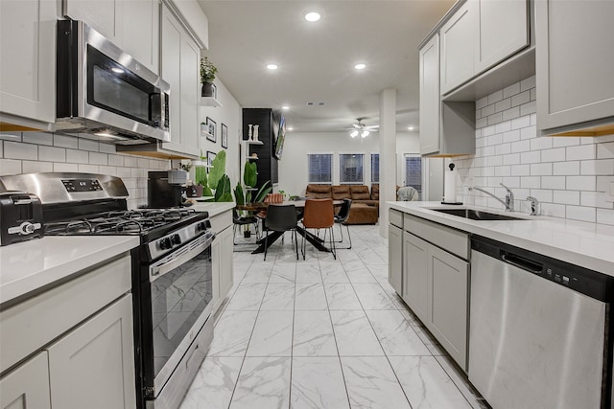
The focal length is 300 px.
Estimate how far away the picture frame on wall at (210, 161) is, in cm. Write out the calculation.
Edge pixels: (215, 152), (209, 170)
True size ≈ 29.3 cm
Size in pixels = √((215 - 209)² + (170 - 152)²) = 19 px
Distance = focal length · true size / size in pixels = 300 · 29.3 / 19 = 462.6 cm
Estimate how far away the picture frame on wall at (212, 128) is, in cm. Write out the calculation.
Edge pixels: (211, 118), (212, 142)
True size ≈ 36.0 cm
Size in pixels = √((212 - 211)² + (142 - 118)²) = 24 px
Distance = focal length · true size / size in pixels = 300 · 36.0 / 24 = 450.0 cm
